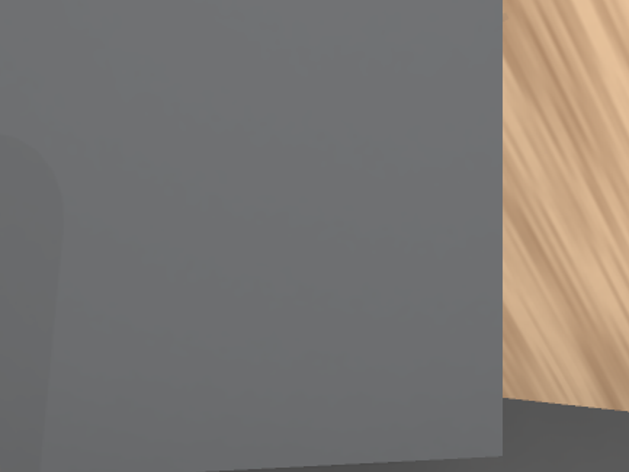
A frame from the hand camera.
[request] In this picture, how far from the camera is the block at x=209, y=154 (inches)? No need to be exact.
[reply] 2 inches
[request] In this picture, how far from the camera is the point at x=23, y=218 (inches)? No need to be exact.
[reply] 2 inches
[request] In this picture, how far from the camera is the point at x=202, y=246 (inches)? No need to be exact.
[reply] 2 inches
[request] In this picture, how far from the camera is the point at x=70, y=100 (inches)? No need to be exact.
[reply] 2 inches
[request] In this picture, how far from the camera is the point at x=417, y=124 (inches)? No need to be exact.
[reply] 2 inches
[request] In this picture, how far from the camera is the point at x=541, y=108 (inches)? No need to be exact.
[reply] 3 inches
